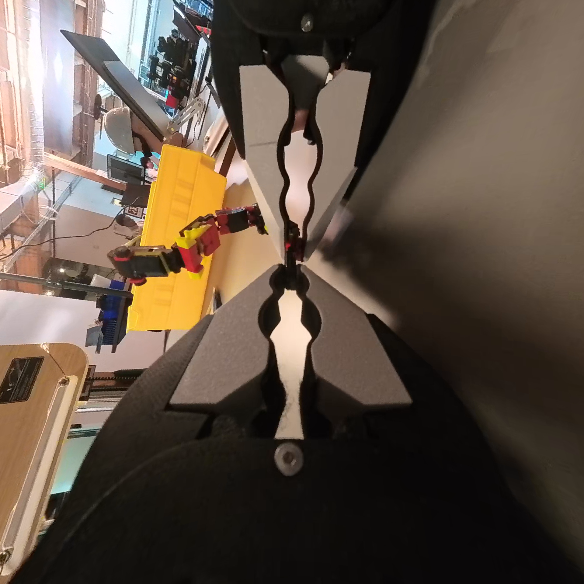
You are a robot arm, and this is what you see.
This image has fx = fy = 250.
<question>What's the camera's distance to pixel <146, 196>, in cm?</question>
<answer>roughly 206.8cm</answer>
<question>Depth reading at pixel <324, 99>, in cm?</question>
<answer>roughly 12.4cm</answer>
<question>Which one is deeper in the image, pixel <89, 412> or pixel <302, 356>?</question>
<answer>pixel <89, 412></answer>
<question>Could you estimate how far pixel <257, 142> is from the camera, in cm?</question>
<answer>roughly 13.3cm</answer>
